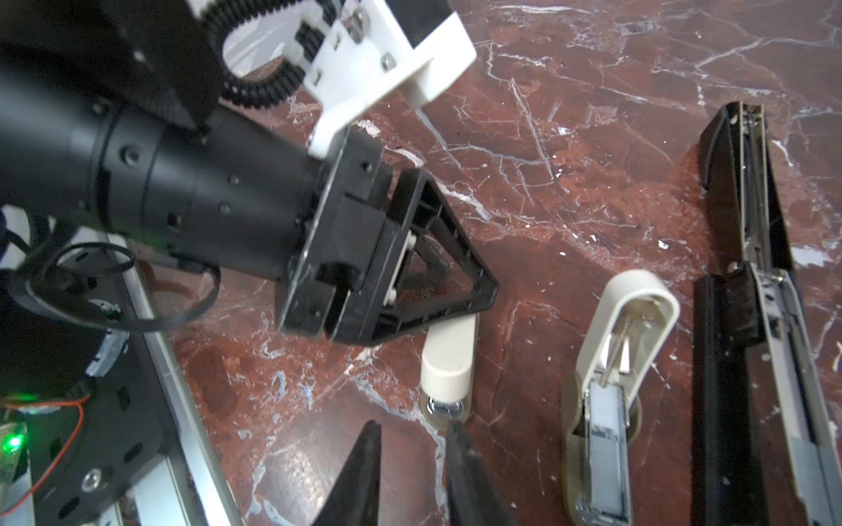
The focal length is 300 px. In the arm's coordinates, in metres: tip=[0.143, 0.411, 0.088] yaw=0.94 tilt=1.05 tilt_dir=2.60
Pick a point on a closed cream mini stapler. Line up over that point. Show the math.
Closed cream mini stapler: at (448, 360)
Going straight down, the gripper lands at: (430, 449)
Error right in the picture ≈ 0.015 m
Error up in the picture ≈ 0.026 m
Picture right, in the arm's axes = (cos(yaw), sin(yaw)) = (cos(0.94), sin(0.94)) = (0.590, 0.808)
Picture up, in the arm's axes = (-sin(yaw), cos(yaw)) = (-0.808, 0.590)
Move = error right × picture right + error up × picture up = 0.015 × (0.590, 0.808) + 0.026 × (-0.808, 0.590) = (-0.012, 0.027) m
Target = tip + move = (0.143, 0.411) + (-0.012, 0.027) = (0.131, 0.438) m
Distance to move = √((-0.012)² + 0.027²) = 0.030 m
Lined up already (within 0.02 m)? 0.030 ≥ 0.02, so no
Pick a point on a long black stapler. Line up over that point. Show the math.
Long black stapler: at (747, 319)
Going straight down, the gripper lands at: (430, 449)
Error right in the picture ≈ 0.161 m
Error up in the picture ≈ 0.049 m
Picture right, in the arm's axes = (cos(yaw), sin(yaw)) = (cos(0.94), sin(0.94)) = (0.590, 0.808)
Picture up, in the arm's axes = (-sin(yaw), cos(yaw)) = (-0.808, 0.590)
Move = error right × picture right + error up × picture up = 0.161 × (0.590, 0.808) + 0.049 × (-0.808, 0.590) = (0.055, 0.159) m
Target = tip + move = (0.143, 0.411) + (0.055, 0.159) = (0.198, 0.570) m
Distance to move = √(0.055² + 0.159²) = 0.168 m
Lined up already (within 0.02 m)? 0.168 ≥ 0.02, so no
